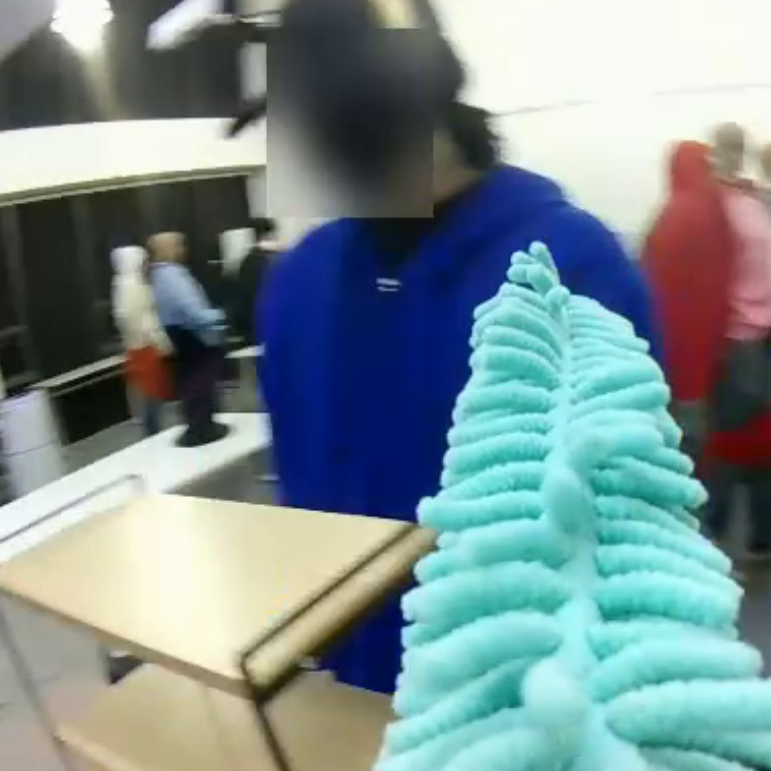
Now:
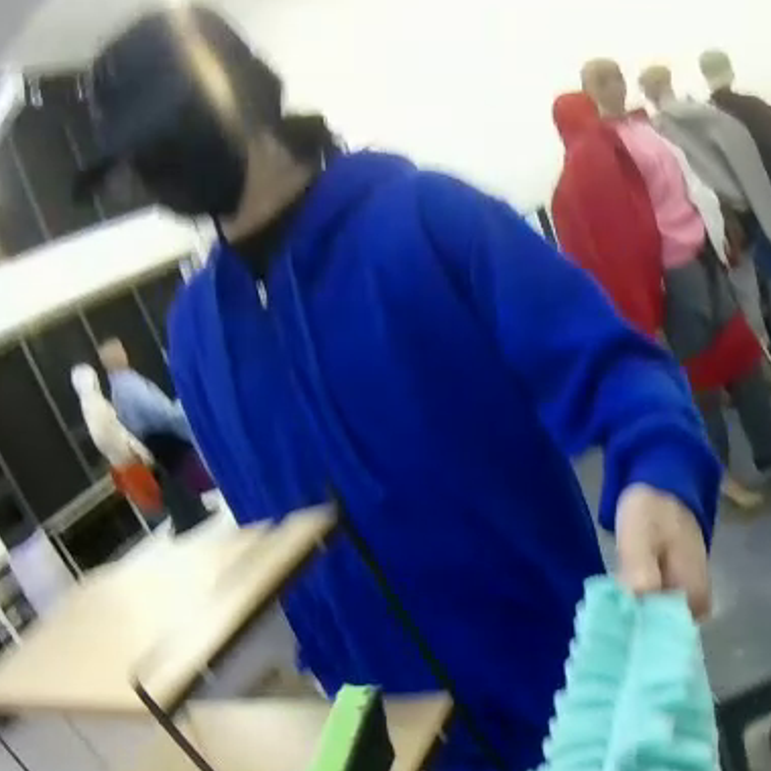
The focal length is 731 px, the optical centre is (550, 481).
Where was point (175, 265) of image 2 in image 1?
[243, 173]
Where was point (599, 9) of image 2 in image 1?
[732, 65]
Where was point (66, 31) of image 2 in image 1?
out of view
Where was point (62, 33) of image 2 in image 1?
out of view
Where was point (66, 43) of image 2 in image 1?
out of view
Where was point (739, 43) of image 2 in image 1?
out of view
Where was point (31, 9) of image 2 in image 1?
out of view
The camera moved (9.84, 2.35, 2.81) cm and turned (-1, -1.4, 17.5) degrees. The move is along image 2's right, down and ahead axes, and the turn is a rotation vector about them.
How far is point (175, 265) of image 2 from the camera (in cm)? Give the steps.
In image 1: (243, 173)
Lens distortion: too large to triangulate
Estimated depth ≈ 676.8 cm
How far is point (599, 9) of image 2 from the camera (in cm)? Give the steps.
In image 1: (732, 65)
Lens distortion: too large to triangulate
Estimated depth ≈ 425.6 cm
